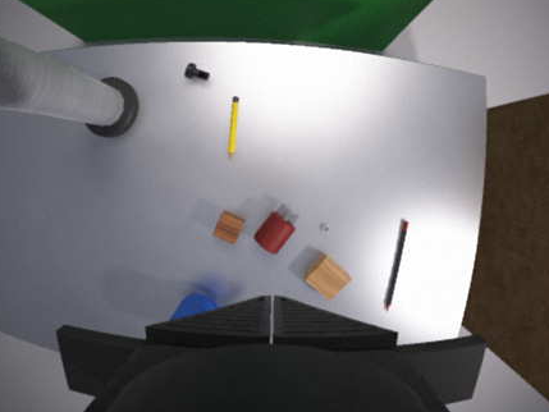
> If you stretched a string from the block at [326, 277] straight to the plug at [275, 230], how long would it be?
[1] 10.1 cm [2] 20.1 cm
1
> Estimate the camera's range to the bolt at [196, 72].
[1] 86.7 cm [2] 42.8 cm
2
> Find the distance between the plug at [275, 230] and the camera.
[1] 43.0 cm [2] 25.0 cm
1
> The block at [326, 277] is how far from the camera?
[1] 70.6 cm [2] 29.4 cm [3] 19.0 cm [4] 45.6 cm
4
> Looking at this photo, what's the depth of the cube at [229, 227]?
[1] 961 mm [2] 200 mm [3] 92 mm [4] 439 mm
4
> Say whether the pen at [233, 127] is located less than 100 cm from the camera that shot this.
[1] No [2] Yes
2
